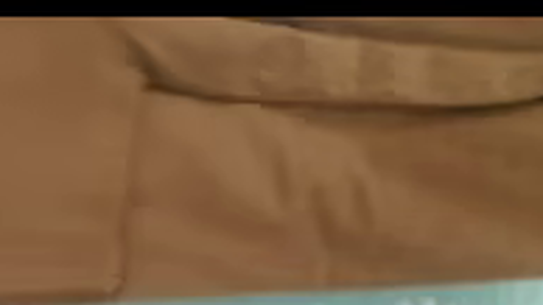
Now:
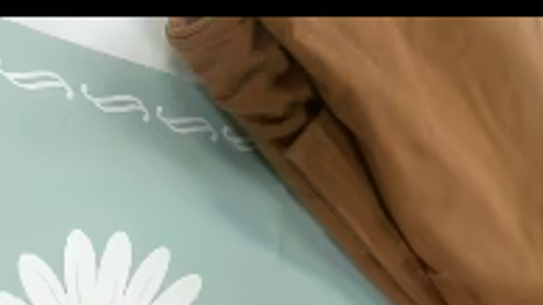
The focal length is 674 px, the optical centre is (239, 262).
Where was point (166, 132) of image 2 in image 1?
out of view
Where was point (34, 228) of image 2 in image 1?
out of view
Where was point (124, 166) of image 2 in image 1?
out of view
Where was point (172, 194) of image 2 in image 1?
out of view
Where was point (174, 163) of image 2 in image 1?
out of view
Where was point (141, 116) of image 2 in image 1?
out of view
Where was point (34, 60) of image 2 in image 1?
out of view
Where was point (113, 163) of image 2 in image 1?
out of view
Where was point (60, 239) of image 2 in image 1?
out of view
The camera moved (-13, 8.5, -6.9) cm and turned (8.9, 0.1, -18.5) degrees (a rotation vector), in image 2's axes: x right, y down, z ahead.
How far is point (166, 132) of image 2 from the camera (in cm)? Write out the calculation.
Match in image 1: out of view, so can't triangulate
Depth by eye ≈ 29.8 cm
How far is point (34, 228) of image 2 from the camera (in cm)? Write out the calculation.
Match in image 1: out of view, so can't triangulate
Depth by eye ≈ 26.9 cm
